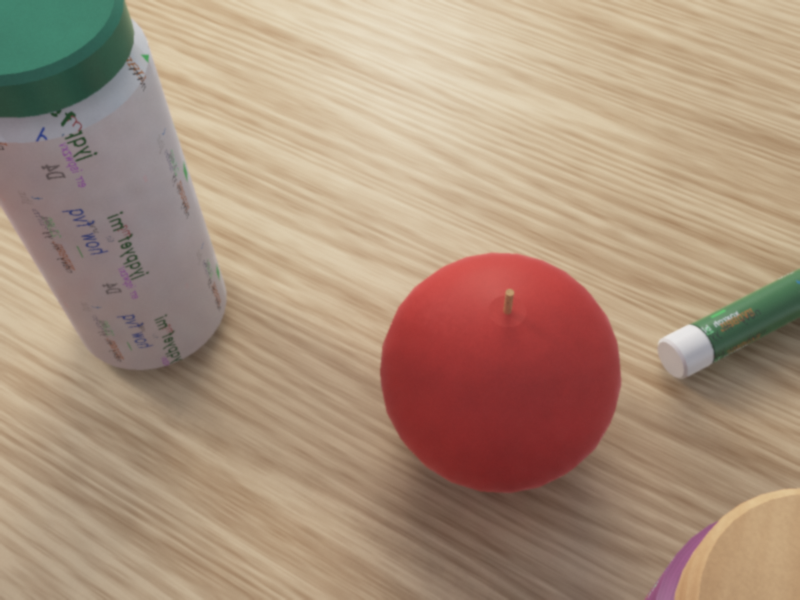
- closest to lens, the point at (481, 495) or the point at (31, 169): the point at (31, 169)
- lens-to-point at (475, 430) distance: 27.2 centimeters
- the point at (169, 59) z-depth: 45.5 centimeters
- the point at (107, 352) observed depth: 33.9 centimeters
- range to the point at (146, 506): 32.3 centimeters
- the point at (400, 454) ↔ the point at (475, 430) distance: 6.6 centimeters
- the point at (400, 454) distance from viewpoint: 33.2 centimeters
